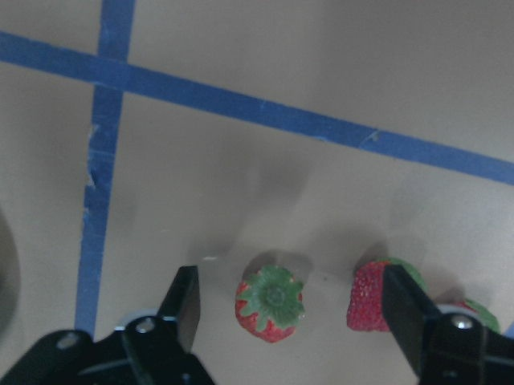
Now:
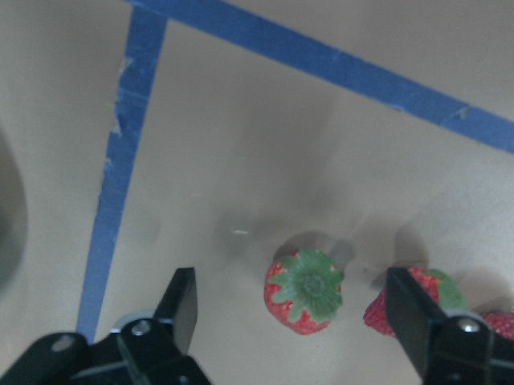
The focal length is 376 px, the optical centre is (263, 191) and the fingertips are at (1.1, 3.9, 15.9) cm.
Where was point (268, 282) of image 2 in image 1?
[237, 299]
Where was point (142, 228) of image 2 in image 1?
[122, 266]
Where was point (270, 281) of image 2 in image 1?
[237, 297]
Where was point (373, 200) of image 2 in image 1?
[318, 217]
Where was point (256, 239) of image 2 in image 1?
[224, 262]
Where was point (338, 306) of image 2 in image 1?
[299, 313]
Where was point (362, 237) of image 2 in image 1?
[316, 249]
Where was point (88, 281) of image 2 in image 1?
[79, 319]
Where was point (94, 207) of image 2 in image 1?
[77, 251]
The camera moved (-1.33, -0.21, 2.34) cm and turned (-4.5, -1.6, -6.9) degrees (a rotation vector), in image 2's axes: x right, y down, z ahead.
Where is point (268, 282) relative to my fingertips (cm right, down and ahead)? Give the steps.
Match in image 1: (237, 299)
Lens distortion: small
Corrected for the turn = (237, 299) rotated by (4.5, 1.6, 6.9) degrees = (237, 264)
Parallax in x = 237 - 268 = -31 px
Pixels from centre = 237 - 263 = -26 px
Depth = (focal length · move right - pixels from centre · move ahead) / parallax = (376 · (-1.33) - (-26) · 2.34) / (-31) = (-500.08 - (-60.84)) / (-31) = -439.24 / (-31) = 14.2 cm
Right of the camera = (x - centre x) · depth / focal length = (268 - 263) · 14.2 / 376 = 0.2 cm
Down from the camera = (y - centre y) · depth / focal length = (282 - 191) · 14.2 / 376 = 3.4 cm
From the fingertips = (right, down, depth) - fingertips = (0.2, 3.4, 14.2) - (1.1, 3.9, 15.9) = (-0.9, -0.5, -1.7) cm
Between the fingers? yes
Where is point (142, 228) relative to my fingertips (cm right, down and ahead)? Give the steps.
Match in image 1: (122, 266)
Lens distortion: small
Corrected for the turn = (122, 266) rotated by (4.5, 1.6, 6.9) degrees = (129, 219)
Parallax in x = 129 - 142 = -13 px
Pixels from centre = 129 - 263 = -134 px
Depth = (focal length · move right - pixels from centre · move ahead) / parallax = (376 · (-1.33) - (-134) · 2.34) / (-13) = (-500.08 - (-313.56)) / (-13) = -186.52 / (-13) = 14.3 cm
Right of the camera = (x - centre x) · depth / focal length = (142 - 263) · 14.3 / 376 = -4.6 cm
Down from the camera = (y - centre y) · depth / focal length = (228 - 191) · 14.3 / 376 = 1.4 cm
From the fingertips = (right, down, depth) - fingertips = (-4.6, 1.4, 14.3) - (1.1, 3.9, 15.9) = (-5.7, -2.5, -1.6) cm
Between the fingers? no
